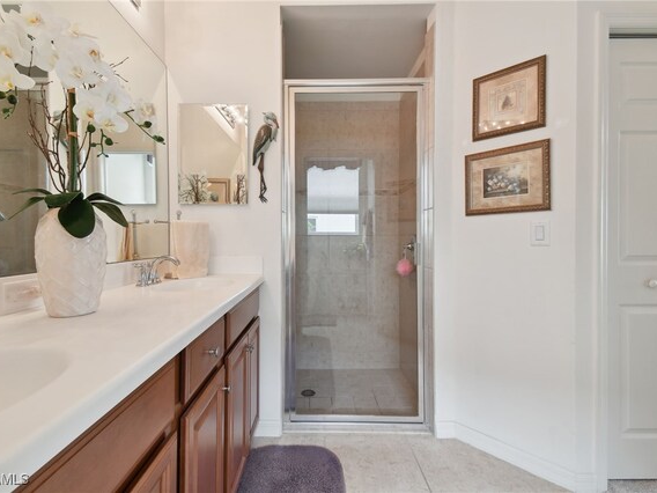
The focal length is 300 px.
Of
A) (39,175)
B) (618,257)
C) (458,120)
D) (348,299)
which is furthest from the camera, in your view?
(348,299)

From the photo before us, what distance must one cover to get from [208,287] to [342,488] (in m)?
1.14

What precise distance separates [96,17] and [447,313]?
7.44 feet

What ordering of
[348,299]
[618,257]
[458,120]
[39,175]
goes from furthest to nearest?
[348,299] > [458,120] > [618,257] > [39,175]

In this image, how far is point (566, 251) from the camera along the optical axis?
1472 millimetres

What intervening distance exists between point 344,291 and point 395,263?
0.46 m

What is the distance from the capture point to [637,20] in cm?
146

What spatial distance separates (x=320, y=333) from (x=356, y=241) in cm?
77

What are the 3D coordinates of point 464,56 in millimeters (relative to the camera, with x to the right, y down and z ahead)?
(791, -1111, 1802)

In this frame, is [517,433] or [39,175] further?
[517,433]

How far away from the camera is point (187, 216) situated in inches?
72.3

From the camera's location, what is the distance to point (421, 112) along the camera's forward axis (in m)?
2.00

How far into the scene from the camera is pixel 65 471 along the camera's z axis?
403 mm

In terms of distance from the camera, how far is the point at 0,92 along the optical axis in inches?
28.1

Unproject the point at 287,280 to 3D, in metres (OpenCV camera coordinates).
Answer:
(-0.27, 0.22, 1.95)

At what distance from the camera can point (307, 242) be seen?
7.36 feet

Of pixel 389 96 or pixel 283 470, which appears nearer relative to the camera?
pixel 283 470

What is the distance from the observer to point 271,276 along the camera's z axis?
184cm

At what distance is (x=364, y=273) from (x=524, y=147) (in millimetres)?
1334

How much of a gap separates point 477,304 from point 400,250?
67 centimetres

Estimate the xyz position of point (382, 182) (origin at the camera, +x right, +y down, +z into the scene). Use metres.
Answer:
(0.41, -0.49, 2.34)

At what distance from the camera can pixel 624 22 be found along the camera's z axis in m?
1.45

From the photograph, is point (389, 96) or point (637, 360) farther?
point (389, 96)
